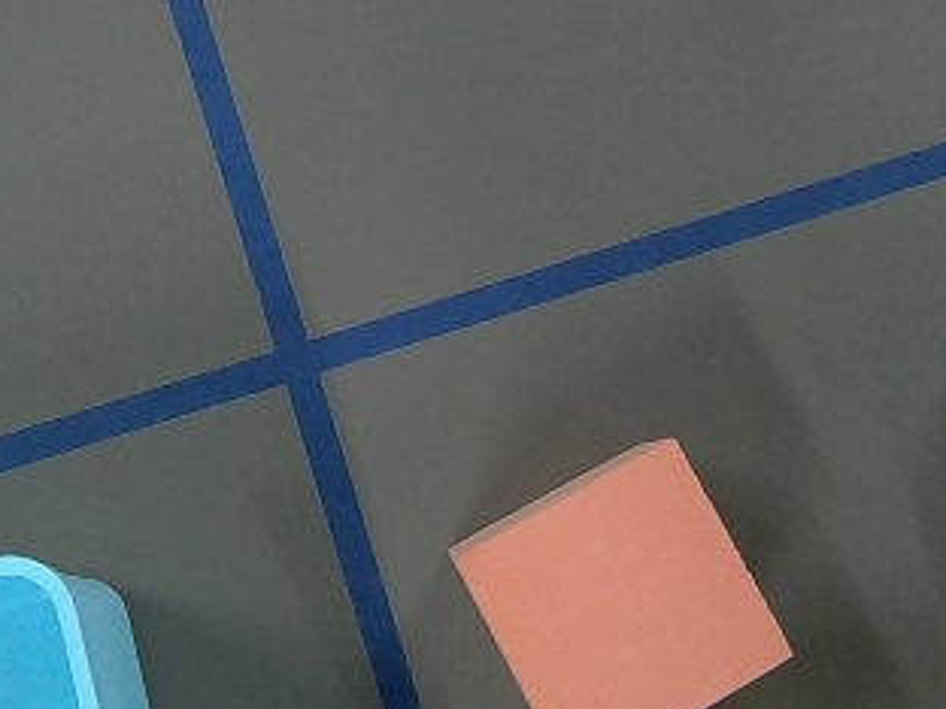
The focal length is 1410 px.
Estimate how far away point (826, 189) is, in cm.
41.6
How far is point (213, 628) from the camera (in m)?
0.395
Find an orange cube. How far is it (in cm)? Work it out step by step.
Position in the image: (623, 607)
Edge pixels: (510, 666), (731, 544)
Apparent size = √((731 - 510)² + (666 - 544)²) = 252 px
Real size ≈ 6.1 cm
Distance from the camera = focal length · real size / apparent size = 1410 · 6.1 / 252 = 34.1 cm
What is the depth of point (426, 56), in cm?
41.9
